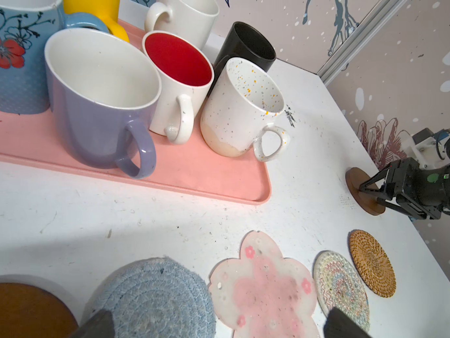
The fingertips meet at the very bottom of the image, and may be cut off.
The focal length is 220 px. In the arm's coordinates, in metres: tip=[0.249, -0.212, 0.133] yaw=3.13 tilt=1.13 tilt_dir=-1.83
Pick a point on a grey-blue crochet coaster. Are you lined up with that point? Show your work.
Grey-blue crochet coaster: at (156, 297)
Going straight down, the gripper lands at: (148, 337)
Offset right in the image ≈ 0.003 m
Offset up in the image ≈ 0.029 m
Image right, in the arm's axes = (cos(yaw), sin(yaw)) = (cos(3.13), sin(3.13)) = (-1.000, 0.012)
Image up, in the arm's axes = (-sin(yaw), cos(yaw)) = (-0.012, -1.000)
Move = offset right * image right + offset up * image up = 0.003 * (-1.000, 0.012) + 0.029 * (-0.012, -1.000) = (-0.003, -0.029) m
New position = tip + move = (0.249, -0.212) + (-0.003, -0.029) = (0.246, -0.241) m
Distance to move = sqrt((-0.003)^2 + (-0.029)^2) = 0.029 m
Lined up (within 0.02 m)? 0.029 >= 0.02, so no
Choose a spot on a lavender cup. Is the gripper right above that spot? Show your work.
Lavender cup: at (104, 84)
Going straight down, the gripper lands at: (148, 337)
Offset right in the image ≈ -0.090 m
Offset up in the image ≈ 0.206 m
Image right, in the arm's axes = (cos(yaw), sin(yaw)) = (cos(3.13), sin(3.13)) = (-1.000, 0.012)
Image up, in the arm's axes = (-sin(yaw), cos(yaw)) = (-0.012, -1.000)
Move = offset right * image right + offset up * image up = -0.090 * (-1.000, 0.012) + 0.206 * (-0.012, -1.000) = (0.088, -0.207) m
New position = tip + move = (0.249, -0.212) + (0.088, -0.207) = (0.337, -0.419) m
Distance to move = sqrt(0.088^2 + (-0.207)^2) = 0.225 m
Lined up (within 0.02 m)? 0.225 >= 0.02, so no
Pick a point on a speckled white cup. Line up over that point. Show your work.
Speckled white cup: at (243, 107)
Going straight down, the gripper lands at: (148, 337)
Offset right in the image ≈ 0.053 m
Offset up in the image ≈ 0.206 m
Image right, in the arm's axes = (cos(yaw), sin(yaw)) = (cos(3.13), sin(3.13)) = (-1.000, 0.012)
Image up, in the arm's axes = (-sin(yaw), cos(yaw)) = (-0.012, -1.000)
Move = offset right * image right + offset up * image up = 0.053 * (-1.000, 0.012) + 0.206 * (-0.012, -1.000) = (-0.055, -0.205) m
New position = tip + move = (0.249, -0.212) + (-0.055, -0.205) = (0.194, -0.417) m
Distance to move = sqrt((-0.055)^2 + (-0.205)^2) = 0.212 m
Already lined up (within 0.02 m)? 0.212 >= 0.02, so no
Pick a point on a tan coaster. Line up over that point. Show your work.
Tan coaster: at (372, 264)
Going straight down, the gripper lands at: (148, 337)
Offset right in the image ≈ 0.365 m
Offset up in the image ≈ 0.105 m
Image right, in the arm's axes = (cos(yaw), sin(yaw)) = (cos(3.13), sin(3.13)) = (-1.000, 0.012)
Image up, in the arm's axes = (-sin(yaw), cos(yaw)) = (-0.012, -1.000)
Move = offset right * image right + offset up * image up = 0.365 * (-1.000, 0.012) + 0.105 * (-0.012, -1.000) = (-0.366, -0.101) m
New position = tip + move = (0.249, -0.212) + (-0.366, -0.101) = (-0.117, -0.313) m
Distance to move = sqrt((-0.366)^2 + (-0.101)^2) = 0.380 m
Already lined up (within 0.02 m)? 0.380 >= 0.02, so no
